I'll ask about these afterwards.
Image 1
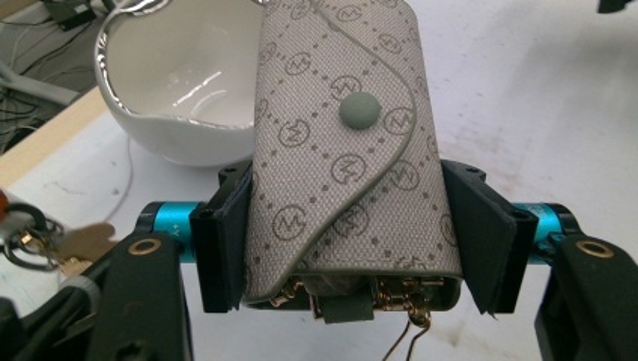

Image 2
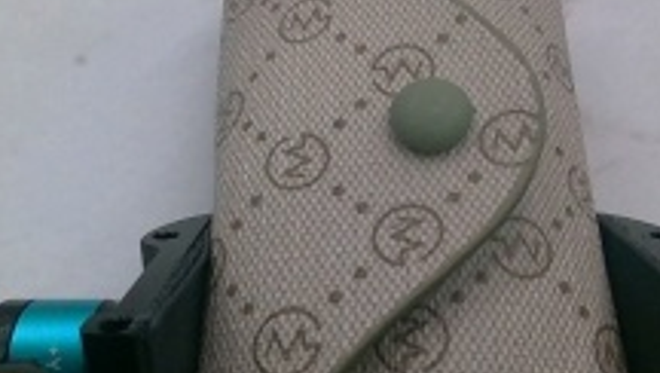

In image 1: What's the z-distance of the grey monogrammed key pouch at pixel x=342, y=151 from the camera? around 2.9 inches
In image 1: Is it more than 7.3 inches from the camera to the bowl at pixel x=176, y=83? yes
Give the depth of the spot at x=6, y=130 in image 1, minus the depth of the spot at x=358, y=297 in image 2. 46.6 inches
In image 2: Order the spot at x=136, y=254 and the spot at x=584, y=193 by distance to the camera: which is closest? the spot at x=584, y=193
